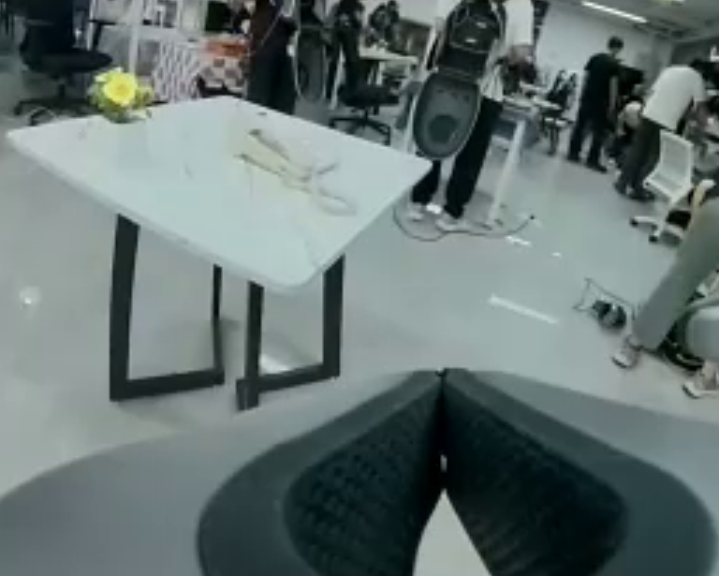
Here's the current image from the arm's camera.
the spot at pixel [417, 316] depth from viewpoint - 6 feet.
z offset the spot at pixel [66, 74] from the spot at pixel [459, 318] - 2 feet.
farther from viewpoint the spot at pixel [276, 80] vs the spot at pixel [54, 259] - The spot at pixel [276, 80].
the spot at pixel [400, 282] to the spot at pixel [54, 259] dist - 5 feet.
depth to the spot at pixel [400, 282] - 6 feet.
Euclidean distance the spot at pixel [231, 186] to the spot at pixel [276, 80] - 6 feet.
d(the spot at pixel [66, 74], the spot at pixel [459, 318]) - 10 feet.
